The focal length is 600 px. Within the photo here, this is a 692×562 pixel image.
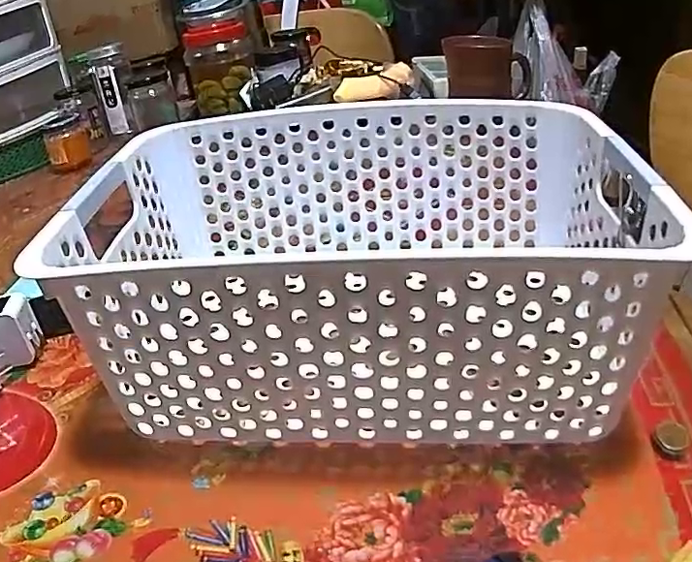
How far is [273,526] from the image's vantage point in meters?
0.27

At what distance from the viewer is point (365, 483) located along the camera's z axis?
285 millimetres

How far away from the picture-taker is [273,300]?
24.0cm

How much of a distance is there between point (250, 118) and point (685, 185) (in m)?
0.85

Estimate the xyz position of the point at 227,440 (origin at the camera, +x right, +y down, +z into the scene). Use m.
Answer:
(-0.061, 0.082, 0.295)

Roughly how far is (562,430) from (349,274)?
0.14 meters

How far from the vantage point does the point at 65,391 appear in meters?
0.36

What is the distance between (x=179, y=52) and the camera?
1.20 metres

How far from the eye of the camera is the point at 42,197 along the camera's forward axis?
0.70m

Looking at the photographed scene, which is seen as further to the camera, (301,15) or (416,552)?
(301,15)

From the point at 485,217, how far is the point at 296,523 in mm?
263

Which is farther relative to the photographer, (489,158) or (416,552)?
(489,158)

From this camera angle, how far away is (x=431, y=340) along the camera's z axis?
24.6cm

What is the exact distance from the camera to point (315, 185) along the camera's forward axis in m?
0.43

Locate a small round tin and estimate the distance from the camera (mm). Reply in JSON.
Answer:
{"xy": [671, 439], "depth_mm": 289}

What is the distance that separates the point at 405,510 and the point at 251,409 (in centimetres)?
8.9

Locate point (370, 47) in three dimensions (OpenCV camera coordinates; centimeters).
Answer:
(6.8, -48.3, 117.4)
